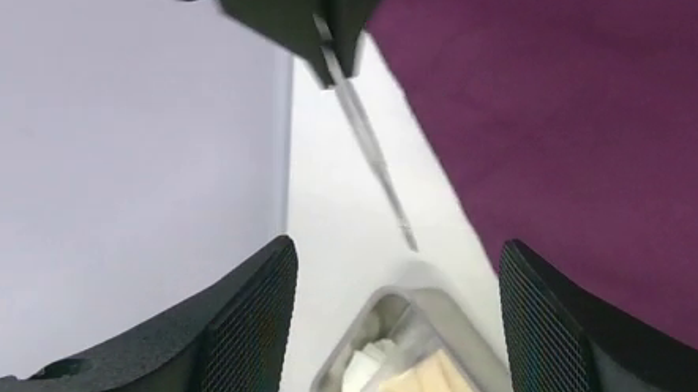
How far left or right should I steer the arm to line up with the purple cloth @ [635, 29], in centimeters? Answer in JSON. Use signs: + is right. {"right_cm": 13.2}
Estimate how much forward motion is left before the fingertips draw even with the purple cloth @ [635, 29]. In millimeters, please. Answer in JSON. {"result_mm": 208}
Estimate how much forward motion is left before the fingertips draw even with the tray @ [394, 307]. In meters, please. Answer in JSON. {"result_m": 0.145}
